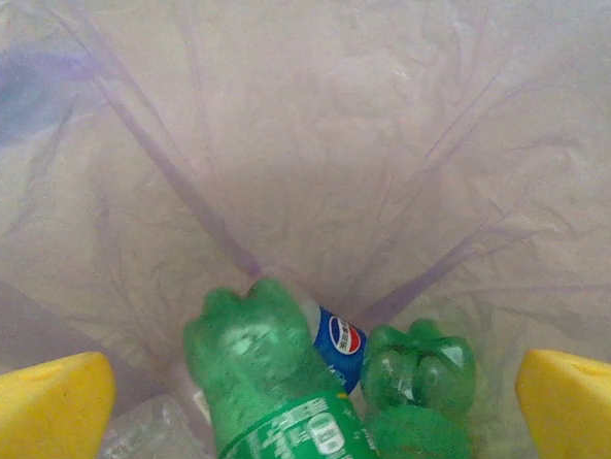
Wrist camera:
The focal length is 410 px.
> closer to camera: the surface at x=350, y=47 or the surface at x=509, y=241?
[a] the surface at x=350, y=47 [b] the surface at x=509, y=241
[a] the surface at x=350, y=47
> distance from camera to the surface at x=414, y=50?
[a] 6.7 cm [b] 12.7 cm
[b] 12.7 cm
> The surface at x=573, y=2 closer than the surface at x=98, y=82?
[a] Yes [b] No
[a] Yes
